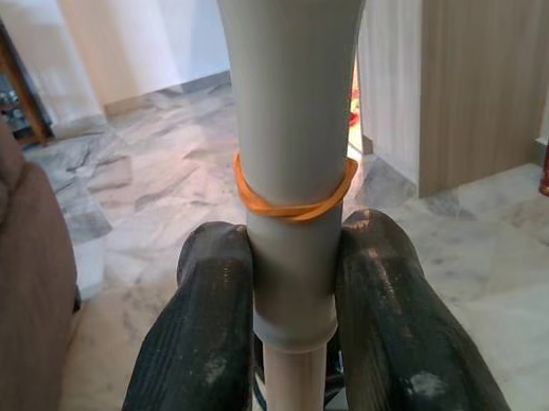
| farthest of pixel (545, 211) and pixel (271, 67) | pixel (545, 211) |
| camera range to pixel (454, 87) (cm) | 127 |
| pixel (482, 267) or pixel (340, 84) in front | pixel (340, 84) |
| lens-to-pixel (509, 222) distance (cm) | 127 |
